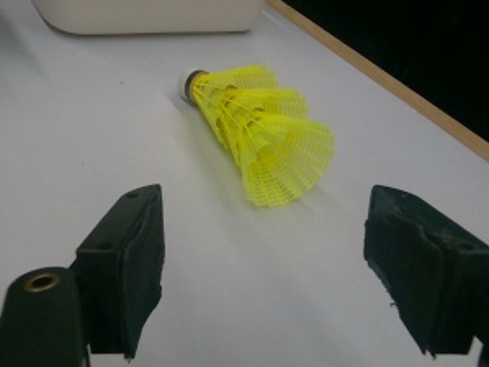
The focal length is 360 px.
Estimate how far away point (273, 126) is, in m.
0.222
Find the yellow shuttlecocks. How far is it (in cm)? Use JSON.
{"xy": [260, 133], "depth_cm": 21.9}
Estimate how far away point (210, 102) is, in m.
0.261
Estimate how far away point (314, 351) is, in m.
0.177
